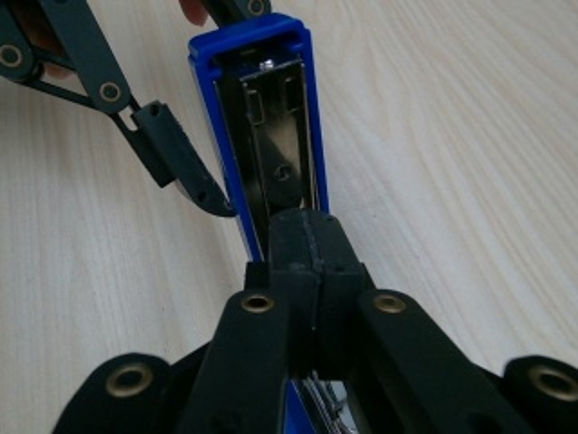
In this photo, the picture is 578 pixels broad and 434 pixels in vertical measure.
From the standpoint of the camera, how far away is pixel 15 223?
0.18 meters

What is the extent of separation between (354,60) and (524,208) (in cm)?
12.5

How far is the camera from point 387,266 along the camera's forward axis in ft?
0.62

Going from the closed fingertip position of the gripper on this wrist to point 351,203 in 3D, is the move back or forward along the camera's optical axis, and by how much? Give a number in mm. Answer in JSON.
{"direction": "forward", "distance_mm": 89}

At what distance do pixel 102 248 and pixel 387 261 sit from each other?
13.7cm

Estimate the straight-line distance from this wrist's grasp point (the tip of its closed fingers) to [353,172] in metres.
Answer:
0.11

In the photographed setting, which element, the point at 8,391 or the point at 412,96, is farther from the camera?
the point at 412,96

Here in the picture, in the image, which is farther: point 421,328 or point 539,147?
point 539,147

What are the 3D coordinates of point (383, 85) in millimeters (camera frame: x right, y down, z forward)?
(55, -77, 233)

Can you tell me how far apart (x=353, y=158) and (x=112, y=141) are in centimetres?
13.0

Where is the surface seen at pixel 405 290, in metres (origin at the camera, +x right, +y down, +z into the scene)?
(0.054, 0.034, 0.186)

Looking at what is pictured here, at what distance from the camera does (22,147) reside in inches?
7.94

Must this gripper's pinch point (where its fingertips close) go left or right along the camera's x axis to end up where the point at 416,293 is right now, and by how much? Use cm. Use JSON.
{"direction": "right", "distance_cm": 5.7}

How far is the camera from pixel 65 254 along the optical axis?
0.593 feet

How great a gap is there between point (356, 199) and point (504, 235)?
0.07m

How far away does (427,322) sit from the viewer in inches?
2.66

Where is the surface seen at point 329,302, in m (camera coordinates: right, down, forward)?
(0.008, 0.017, 0.078)

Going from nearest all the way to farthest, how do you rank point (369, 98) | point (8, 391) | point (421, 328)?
point (421, 328), point (8, 391), point (369, 98)

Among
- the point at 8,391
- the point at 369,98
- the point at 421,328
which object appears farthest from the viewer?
the point at 369,98

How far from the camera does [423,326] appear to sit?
67 mm

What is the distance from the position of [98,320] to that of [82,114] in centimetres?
11.6

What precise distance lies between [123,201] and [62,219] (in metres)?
0.03

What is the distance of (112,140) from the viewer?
0.678 feet

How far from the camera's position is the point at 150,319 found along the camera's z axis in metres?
0.17

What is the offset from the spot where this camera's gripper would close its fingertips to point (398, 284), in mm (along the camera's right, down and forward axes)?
(49, 23, 74)

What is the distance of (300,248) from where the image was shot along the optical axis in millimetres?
85

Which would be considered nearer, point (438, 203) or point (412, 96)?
point (438, 203)
